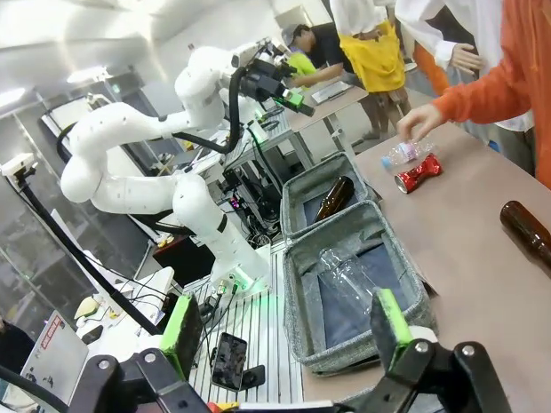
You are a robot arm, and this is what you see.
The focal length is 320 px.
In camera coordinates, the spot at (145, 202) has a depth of 80.2 centimeters.
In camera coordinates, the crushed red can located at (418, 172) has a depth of 73.6 centimeters.
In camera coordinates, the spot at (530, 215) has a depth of 43.5 centimeters.
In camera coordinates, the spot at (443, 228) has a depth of 59.7 centimeters.
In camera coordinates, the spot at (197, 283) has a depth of 118.8 centimeters.
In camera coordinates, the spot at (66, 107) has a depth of 348.7 centimeters.
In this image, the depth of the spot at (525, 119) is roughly 75.4 centimeters.
